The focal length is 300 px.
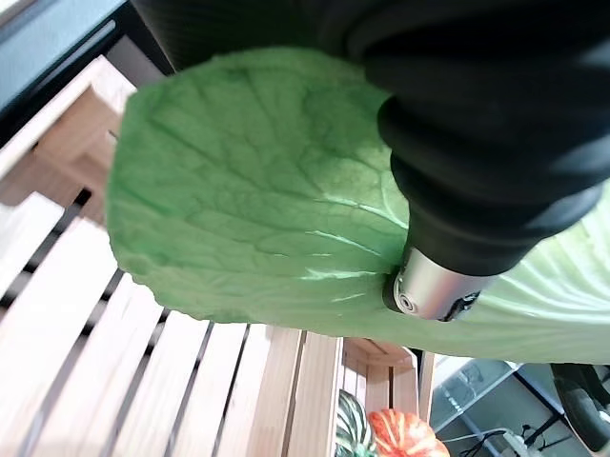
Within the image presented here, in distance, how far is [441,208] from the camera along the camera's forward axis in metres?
0.067

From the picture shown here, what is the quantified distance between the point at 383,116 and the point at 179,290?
10.3 centimetres

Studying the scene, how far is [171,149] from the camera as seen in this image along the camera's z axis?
3.98 inches

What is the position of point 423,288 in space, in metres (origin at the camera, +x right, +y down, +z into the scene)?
(0.035, 0.013, 0.093)

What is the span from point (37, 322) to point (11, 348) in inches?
1.15

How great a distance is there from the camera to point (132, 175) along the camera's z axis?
107 millimetres

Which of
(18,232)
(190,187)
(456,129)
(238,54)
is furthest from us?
(18,232)

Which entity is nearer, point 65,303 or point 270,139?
point 270,139

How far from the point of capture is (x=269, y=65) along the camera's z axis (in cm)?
8.0

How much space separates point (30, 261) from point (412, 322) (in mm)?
365

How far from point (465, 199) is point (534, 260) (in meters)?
0.077

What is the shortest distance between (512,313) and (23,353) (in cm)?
39.6

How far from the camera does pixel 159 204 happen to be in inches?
4.29

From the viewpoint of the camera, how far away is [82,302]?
1.083ft

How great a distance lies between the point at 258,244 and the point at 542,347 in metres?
0.134

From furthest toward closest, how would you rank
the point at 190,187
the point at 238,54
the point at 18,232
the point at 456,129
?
the point at 18,232
the point at 190,187
the point at 238,54
the point at 456,129

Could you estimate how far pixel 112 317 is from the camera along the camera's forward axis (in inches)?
13.88

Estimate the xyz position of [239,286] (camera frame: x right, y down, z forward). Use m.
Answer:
(-0.029, 0.016, 0.121)

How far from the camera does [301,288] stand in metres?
0.120

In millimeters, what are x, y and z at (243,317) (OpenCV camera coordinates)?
(-31, 33, 136)

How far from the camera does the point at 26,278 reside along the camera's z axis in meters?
0.293

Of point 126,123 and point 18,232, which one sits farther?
point 18,232

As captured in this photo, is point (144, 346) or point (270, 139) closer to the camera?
point (270, 139)
